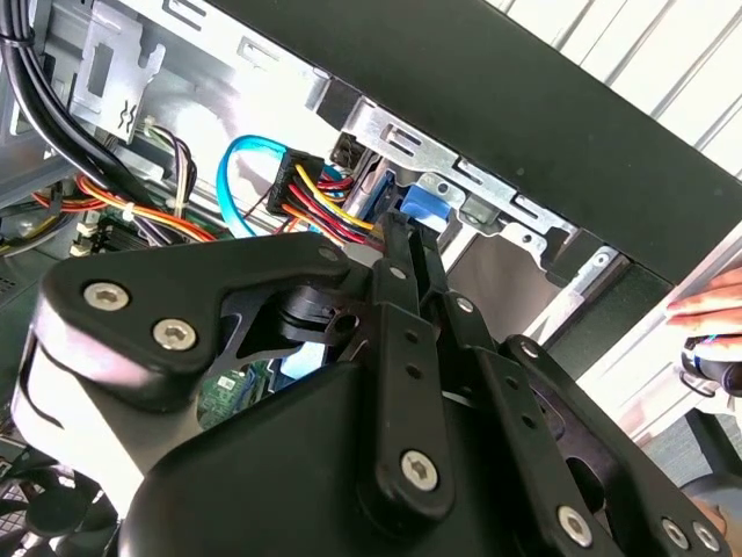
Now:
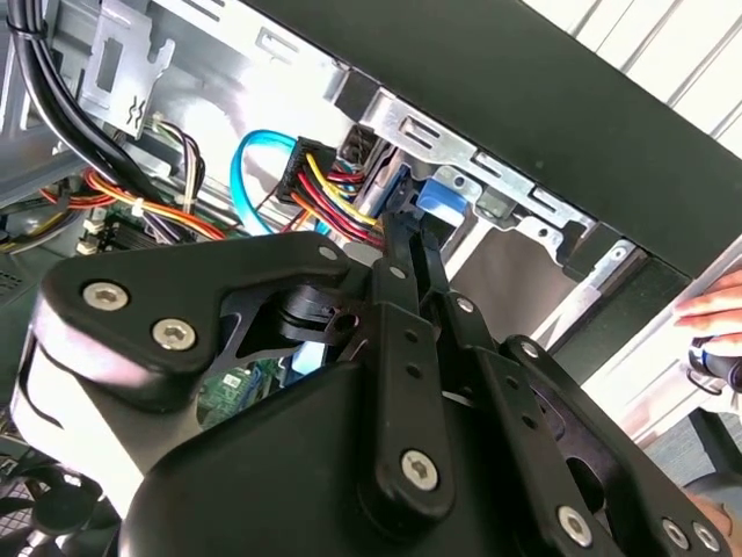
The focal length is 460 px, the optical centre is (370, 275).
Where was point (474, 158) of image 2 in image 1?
[456, 165]
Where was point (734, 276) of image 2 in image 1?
[725, 277]
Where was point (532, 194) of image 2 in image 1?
[514, 201]
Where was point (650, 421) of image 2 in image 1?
[646, 422]
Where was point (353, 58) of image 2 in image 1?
[334, 68]
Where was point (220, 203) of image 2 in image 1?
[213, 206]
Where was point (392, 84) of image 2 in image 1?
[373, 93]
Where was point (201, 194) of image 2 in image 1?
[193, 197]
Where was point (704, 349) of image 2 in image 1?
[695, 353]
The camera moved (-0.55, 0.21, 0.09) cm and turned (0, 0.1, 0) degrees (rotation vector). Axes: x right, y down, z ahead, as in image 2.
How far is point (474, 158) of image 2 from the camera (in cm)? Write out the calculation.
In image 1: (456, 165)
Lens distortion: small
Without the rotation = (456, 165) rotated by (0, -0.1, 0) degrees = (455, 165)
Parallax in x = 455 - 474 = -19 px
Pixels from centre = 455 - 370 = 85 px
Depth = (focal length * move right - pixels from centre * move ahead) / parallax = (460 * (-0.55) - 85 * 0.09) / (-19) = (-253 - 7.65) / (-19) = -260.65 / (-19) = 13.7 cm
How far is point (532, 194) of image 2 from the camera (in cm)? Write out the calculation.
In image 1: (514, 201)
Lens distortion: small
Without the rotation = (514, 201) rotated by (0, -0.1, 0) degrees = (513, 201)
Parallax in x = 513 - 532 = -19 px
Pixels from centre = 513 - 370 = 143 px
Depth = (focal length * move right - pixels from centre * move ahead) / parallax = (460 * (-0.55) - 143 * 0.09) / (-19) = (-253 - 12.87) / (-19) = -265.87 / (-19) = 14.0 cm
